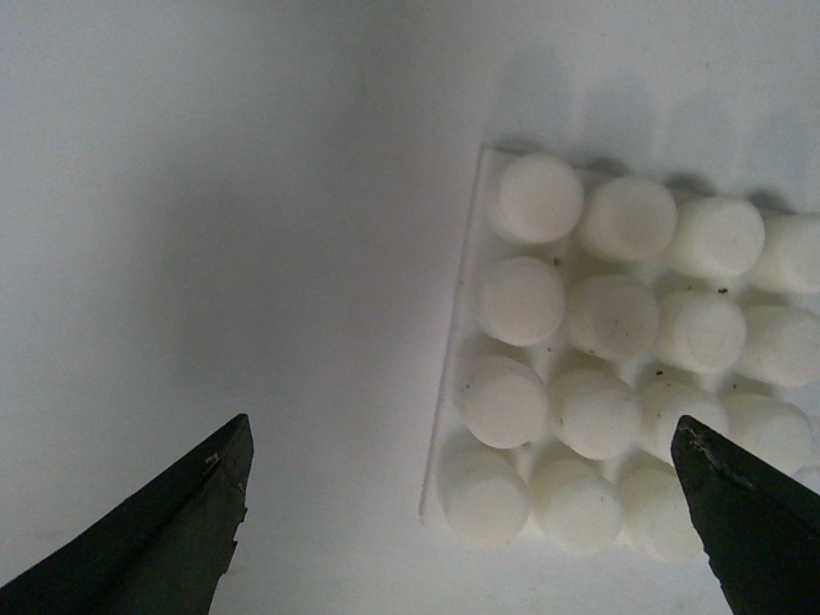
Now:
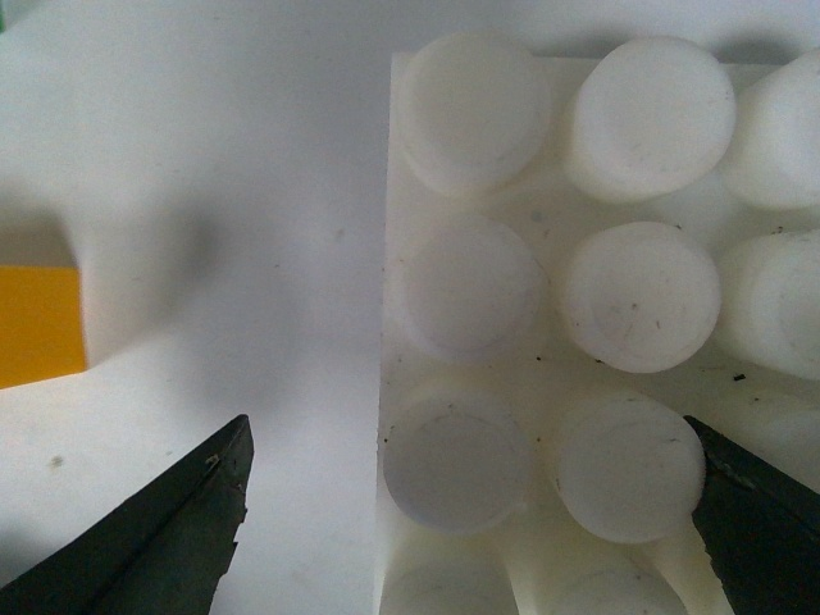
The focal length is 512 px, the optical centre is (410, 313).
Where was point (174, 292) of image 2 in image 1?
out of view
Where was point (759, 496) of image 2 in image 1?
on the gripper
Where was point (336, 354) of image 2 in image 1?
out of view
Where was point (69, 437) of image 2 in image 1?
out of view
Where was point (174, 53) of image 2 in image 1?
out of view
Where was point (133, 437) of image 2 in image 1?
out of view
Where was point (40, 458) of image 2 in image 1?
out of view
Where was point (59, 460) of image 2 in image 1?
out of view
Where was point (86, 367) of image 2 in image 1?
out of view
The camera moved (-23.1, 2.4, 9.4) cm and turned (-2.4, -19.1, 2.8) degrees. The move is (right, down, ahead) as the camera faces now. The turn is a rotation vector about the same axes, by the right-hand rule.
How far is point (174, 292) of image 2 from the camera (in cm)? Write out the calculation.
Same point in image 1: out of view, so can't triangulate
Depth ≈ 14.0 cm
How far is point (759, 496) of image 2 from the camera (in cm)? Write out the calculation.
Same point in image 1: it moves with the camera, so can't triangulate
Depth ≈ 7.8 cm
